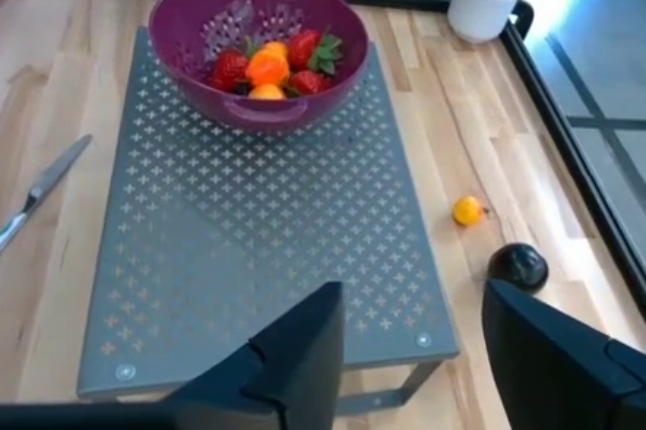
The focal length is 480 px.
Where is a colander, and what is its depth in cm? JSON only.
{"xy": [230, 6], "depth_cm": 37.6}
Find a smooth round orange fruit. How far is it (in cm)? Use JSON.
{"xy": [269, 69], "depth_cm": 35.3}
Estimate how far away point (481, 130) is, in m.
0.640
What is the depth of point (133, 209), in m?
0.316
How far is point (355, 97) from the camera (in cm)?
42.2
